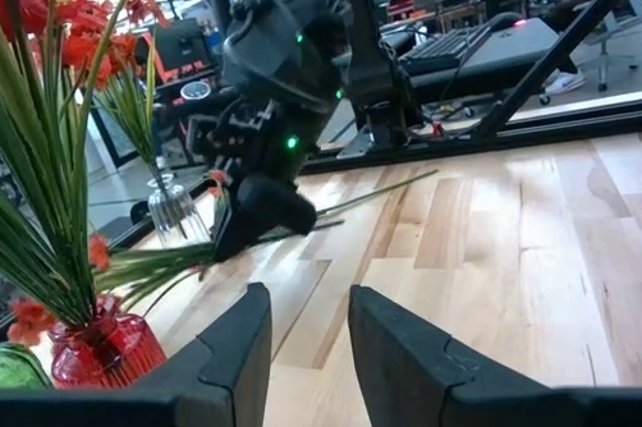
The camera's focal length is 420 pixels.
If the green vase at (1, 366) is going to bump into the red vase at (106, 353) by moving sideways, it has to move which way in the picture, right or left?

Right

Going to the red vase at (106, 353) after the green vase at (1, 366), would the gripper head left or right?

Right

